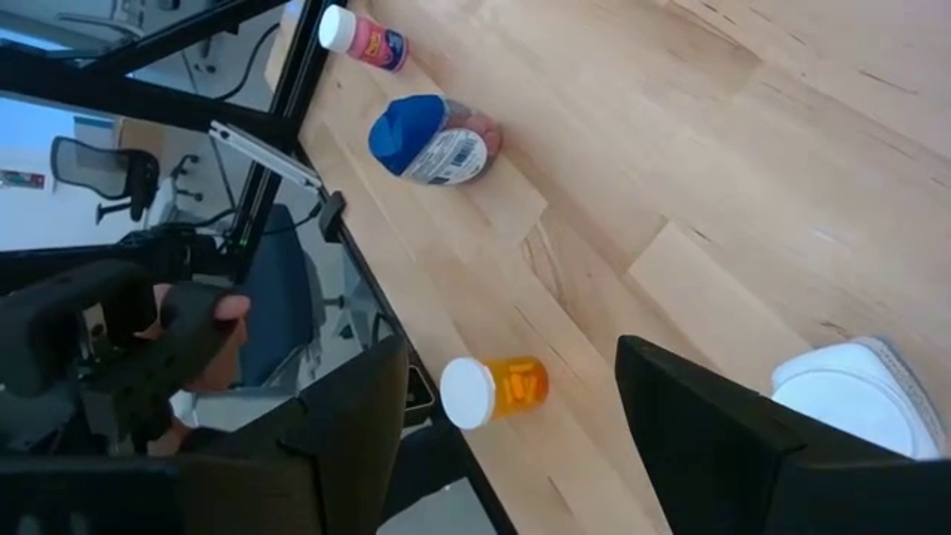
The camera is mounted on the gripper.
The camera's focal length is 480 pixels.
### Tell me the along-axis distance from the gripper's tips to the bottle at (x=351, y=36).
396 millimetres forward.

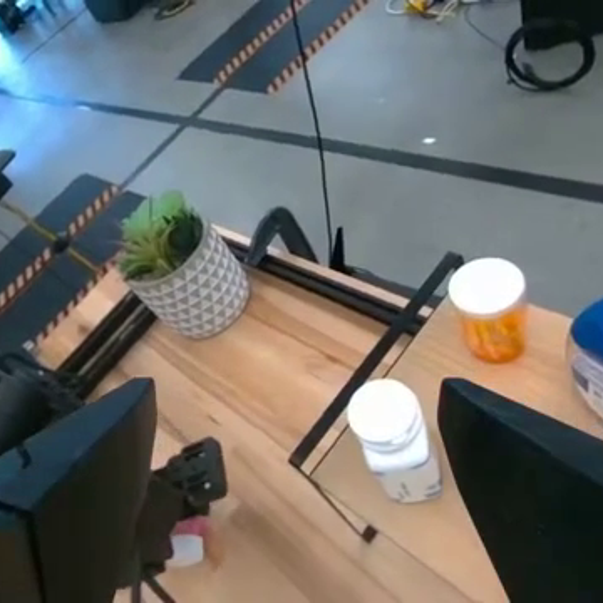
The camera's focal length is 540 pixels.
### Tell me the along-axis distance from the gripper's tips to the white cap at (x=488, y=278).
241 millimetres forward.

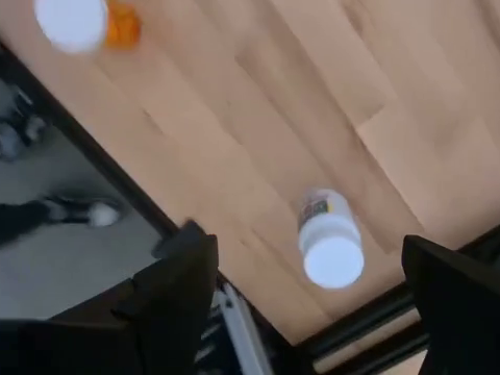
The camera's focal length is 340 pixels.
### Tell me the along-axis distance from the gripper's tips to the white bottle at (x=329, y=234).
121 millimetres forward.

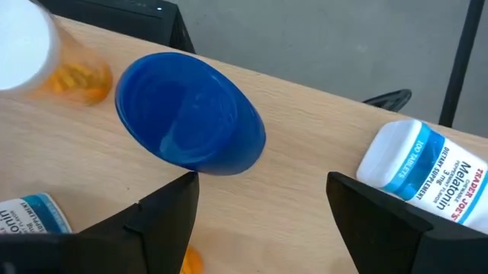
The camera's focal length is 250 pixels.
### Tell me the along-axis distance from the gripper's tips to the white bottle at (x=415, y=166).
33 millimetres forward.

